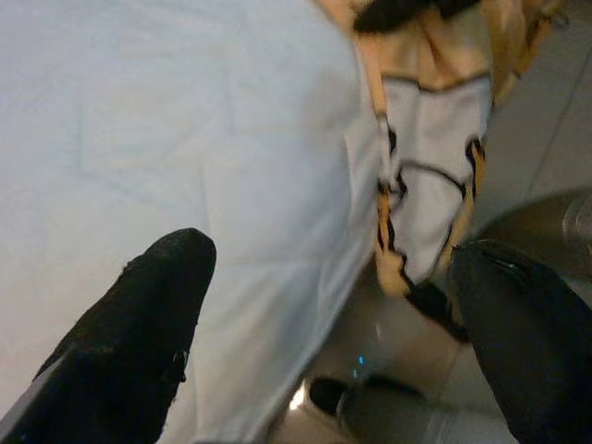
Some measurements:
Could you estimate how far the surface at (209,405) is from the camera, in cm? about 24.7 cm
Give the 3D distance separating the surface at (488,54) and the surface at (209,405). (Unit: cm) about 35.0 cm
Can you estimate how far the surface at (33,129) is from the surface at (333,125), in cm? about 23.2 cm
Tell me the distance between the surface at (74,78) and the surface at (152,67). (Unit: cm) about 6.5 cm
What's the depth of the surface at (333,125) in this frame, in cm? about 29.2 cm
